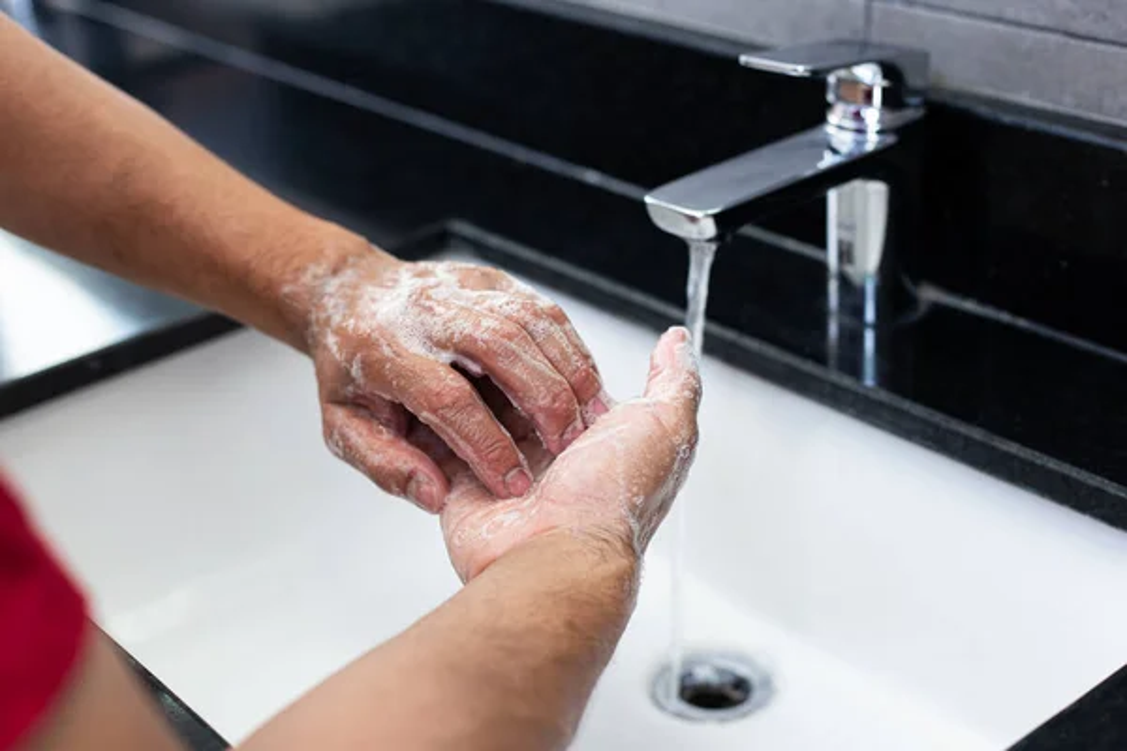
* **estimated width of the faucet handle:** 1.7 inches
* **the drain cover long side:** 2.4 inches
